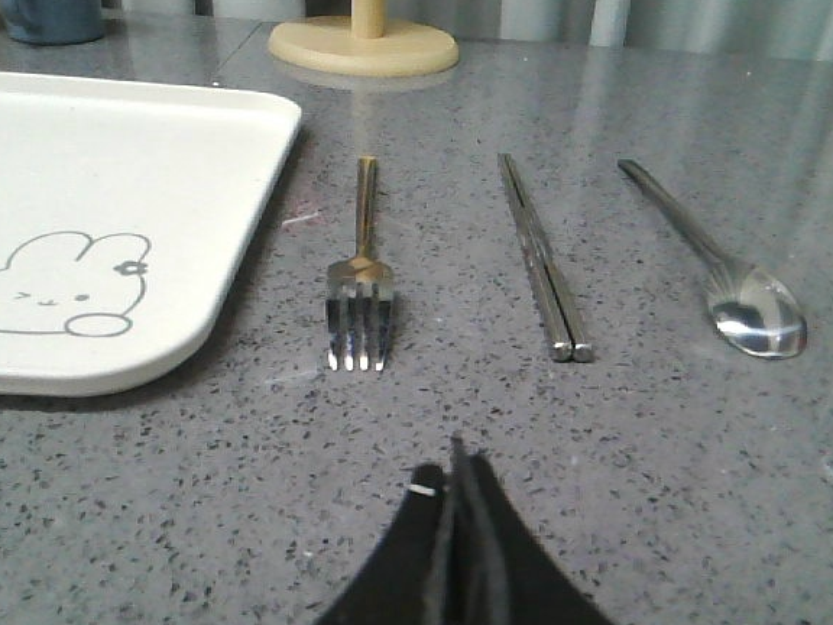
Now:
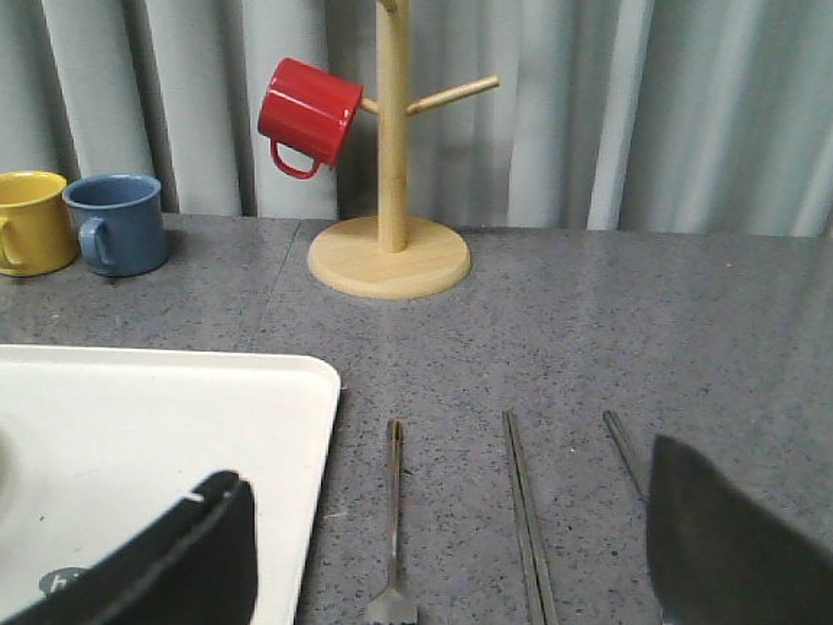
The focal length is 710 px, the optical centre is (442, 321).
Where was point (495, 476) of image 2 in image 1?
[490, 201]
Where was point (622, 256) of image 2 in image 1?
[630, 63]
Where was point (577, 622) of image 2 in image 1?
[598, 312]
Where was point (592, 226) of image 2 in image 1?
[594, 42]
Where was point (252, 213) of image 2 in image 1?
[206, 13]
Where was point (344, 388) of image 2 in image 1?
[307, 130]
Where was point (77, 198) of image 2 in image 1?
out of view
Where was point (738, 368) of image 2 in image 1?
[770, 139]
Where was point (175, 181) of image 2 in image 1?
out of view
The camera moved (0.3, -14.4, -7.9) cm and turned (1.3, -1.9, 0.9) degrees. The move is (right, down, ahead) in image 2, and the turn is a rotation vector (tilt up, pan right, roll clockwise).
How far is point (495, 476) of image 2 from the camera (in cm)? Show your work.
Match in image 1: (490, 201)
Lens distortion: small
Corrected for the turn = (490, 201) rotated by (-1.3, 1.9, -0.9) degrees = (512, 216)
Disparity in y = 216 − 476 = -260 px
Pixels from centre = 216 − 321 = -105 px
Depth = (focal length × move down − pixels from centre × move ahead) ÷ disparity = (710 × (-14.4) − (-105) × (-7.9)) ÷ (-260) = (-10224 − 829.5) ÷ (-260) = -11053.5 ÷ (-260) = 42.5 cm
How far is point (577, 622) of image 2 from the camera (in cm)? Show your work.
Match in image 1: (598, 312)
Lens distortion: small
Corrected for the turn = (598, 312) rotated by (-1.3, 1.9, -0.9) degrees = (623, 325)
Disparity in y = 325 − 622 = -297 px
Pixels from centre = 325 − 321 = 4 px
Depth = (focal length × move down − pixels from centre × move ahead) ÷ disparity = (710 × (-14.4) − 4 × (-7.9)) ÷ (-297) = (-10224 − (-31.6)) ÷ (-297) = -10192.4 ÷ (-297) = 34.3 cm
